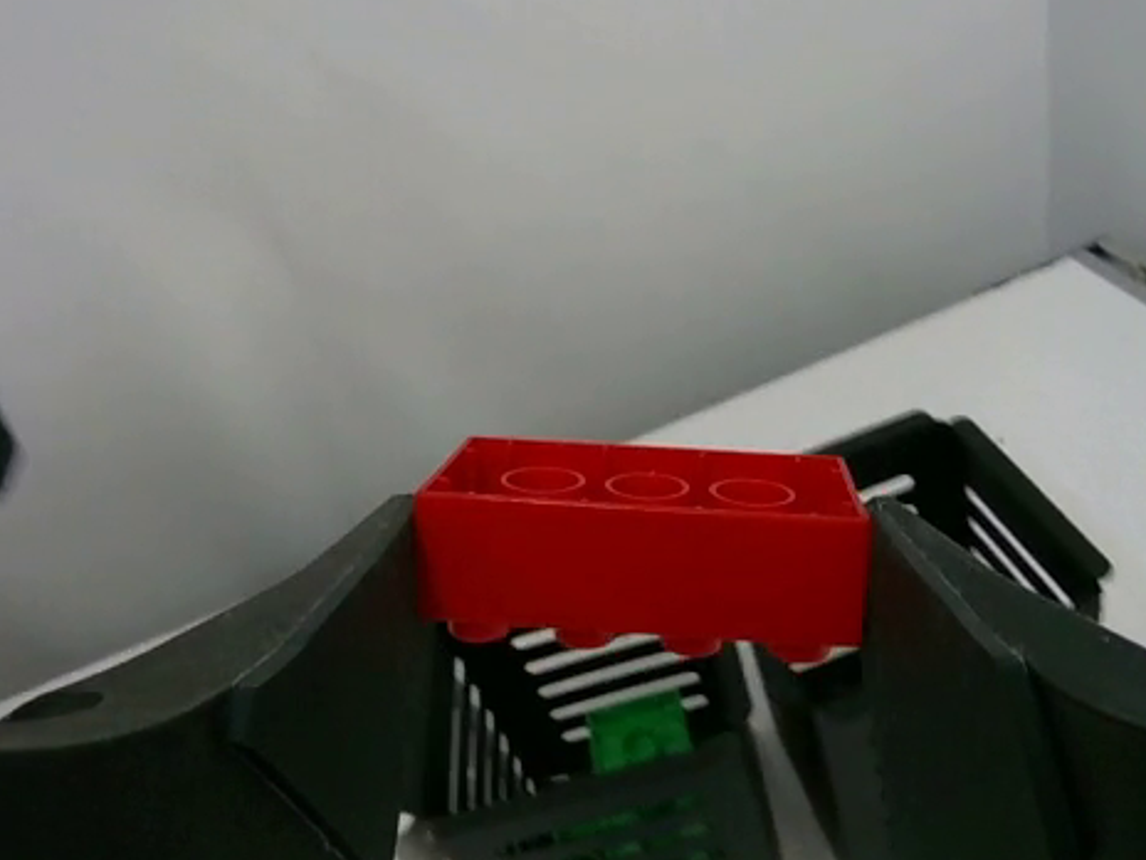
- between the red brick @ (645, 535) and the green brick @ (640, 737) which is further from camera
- The green brick
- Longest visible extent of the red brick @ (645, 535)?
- About 2.4 inches
